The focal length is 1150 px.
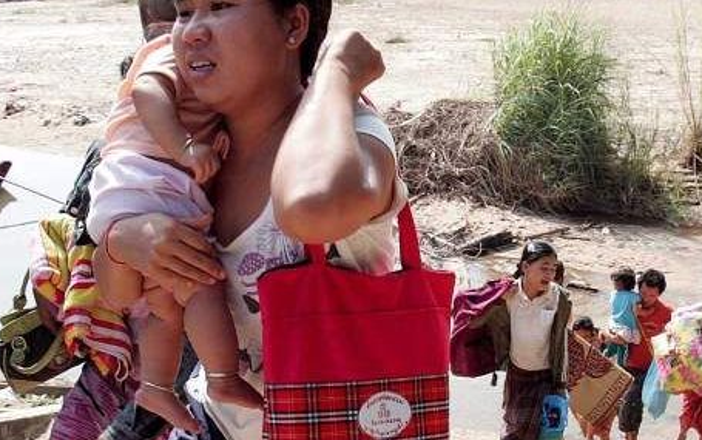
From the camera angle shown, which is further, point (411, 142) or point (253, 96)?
point (411, 142)

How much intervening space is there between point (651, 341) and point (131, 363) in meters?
5.20

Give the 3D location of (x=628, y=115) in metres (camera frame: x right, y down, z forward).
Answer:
(3.46, -1.31, 14.23)

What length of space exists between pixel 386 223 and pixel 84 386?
1.39m

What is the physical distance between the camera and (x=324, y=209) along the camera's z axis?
1.69m

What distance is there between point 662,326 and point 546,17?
7124mm

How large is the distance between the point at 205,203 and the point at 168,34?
0.46 metres

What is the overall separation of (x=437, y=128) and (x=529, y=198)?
1472 millimetres

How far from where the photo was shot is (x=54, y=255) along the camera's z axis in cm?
308

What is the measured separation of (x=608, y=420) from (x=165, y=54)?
18.0 ft

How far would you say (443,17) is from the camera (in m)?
29.5

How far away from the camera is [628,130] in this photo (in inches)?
557

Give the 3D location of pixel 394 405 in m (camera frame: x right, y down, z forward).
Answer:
(0.07, 0.31, 1.91)

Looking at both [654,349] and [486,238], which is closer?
[654,349]

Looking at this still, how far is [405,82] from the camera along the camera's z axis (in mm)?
20031

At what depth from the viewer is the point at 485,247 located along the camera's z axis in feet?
42.6

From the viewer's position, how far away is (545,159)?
13.9 meters

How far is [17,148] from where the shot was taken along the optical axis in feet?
58.7

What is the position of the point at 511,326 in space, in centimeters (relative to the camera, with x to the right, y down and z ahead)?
(83, 55, 588)

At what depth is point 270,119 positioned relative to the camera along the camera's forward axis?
6.91ft

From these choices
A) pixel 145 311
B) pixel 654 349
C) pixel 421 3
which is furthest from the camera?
pixel 421 3

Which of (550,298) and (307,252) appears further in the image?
(550,298)

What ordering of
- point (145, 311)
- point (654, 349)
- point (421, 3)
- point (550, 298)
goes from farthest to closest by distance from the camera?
point (421, 3), point (654, 349), point (550, 298), point (145, 311)
